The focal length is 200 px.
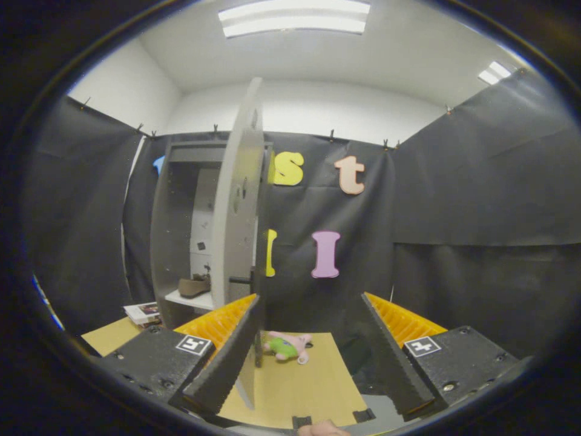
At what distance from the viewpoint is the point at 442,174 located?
2.236 ft

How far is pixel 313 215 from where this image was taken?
3.570 feet

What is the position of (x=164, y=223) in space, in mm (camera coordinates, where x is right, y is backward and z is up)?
(-480, -622, -23)

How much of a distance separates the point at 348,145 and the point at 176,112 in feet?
5.042

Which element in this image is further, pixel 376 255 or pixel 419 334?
pixel 376 255

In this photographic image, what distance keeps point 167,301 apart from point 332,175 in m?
1.135

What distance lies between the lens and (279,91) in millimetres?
1268

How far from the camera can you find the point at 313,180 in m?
1.120

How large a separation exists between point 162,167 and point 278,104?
3.574 ft

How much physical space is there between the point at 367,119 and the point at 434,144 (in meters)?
0.653

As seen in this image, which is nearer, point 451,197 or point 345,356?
point 451,197

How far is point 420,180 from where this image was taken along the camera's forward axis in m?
0.833

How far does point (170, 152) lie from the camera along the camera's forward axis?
586 millimetres

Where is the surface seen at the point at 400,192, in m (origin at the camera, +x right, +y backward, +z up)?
(0.634, -0.997, 0.171)

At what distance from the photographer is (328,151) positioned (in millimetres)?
1149

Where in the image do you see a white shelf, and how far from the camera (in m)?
(196, 301), 0.597 m

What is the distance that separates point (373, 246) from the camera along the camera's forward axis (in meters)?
1.037

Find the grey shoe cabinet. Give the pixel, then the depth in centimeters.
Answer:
[161,243], 60.6 centimeters

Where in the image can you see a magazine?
(143, 313)

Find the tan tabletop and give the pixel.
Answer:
[309,387]

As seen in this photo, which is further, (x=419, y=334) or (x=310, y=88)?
(x=310, y=88)

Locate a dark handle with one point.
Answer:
[239, 280]
